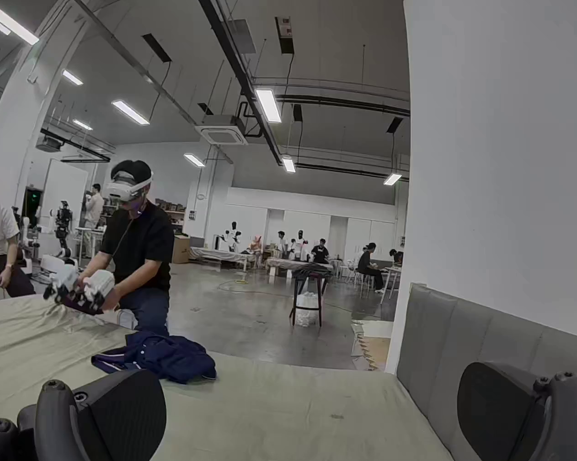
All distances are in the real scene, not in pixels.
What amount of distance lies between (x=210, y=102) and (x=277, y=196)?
4026mm

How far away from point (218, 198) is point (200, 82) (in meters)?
4.17

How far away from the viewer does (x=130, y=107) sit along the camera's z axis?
4744mm

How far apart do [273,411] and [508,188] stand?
893mm

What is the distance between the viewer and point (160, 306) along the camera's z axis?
1242 millimetres

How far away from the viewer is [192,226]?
9567mm

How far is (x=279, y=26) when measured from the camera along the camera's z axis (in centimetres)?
440.6

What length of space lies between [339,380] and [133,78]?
8.90 m

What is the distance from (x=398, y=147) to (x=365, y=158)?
141.8cm

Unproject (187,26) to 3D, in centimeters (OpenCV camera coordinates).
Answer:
(-234.0, -451.3, 437.8)

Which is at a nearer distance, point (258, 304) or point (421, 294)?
point (421, 294)

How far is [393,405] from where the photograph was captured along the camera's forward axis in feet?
2.15

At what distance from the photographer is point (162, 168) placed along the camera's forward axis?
32.536ft

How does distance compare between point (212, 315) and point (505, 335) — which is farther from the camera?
point (212, 315)

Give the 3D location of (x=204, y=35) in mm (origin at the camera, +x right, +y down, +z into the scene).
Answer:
(-2015, -4443, 4718)

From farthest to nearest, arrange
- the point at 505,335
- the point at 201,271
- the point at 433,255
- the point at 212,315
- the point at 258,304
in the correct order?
the point at 201,271 > the point at 258,304 > the point at 212,315 > the point at 433,255 > the point at 505,335

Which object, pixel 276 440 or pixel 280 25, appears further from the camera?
pixel 280 25

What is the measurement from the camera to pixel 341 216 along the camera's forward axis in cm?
900.2

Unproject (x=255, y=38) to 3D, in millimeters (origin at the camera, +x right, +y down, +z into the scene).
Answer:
(-826, -4294, 4814)

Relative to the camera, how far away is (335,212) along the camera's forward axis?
29.429 feet

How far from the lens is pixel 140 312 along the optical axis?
113.3 centimetres

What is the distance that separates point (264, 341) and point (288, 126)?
8198 mm

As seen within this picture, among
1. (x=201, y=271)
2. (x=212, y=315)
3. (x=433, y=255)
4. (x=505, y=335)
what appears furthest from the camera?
(x=201, y=271)
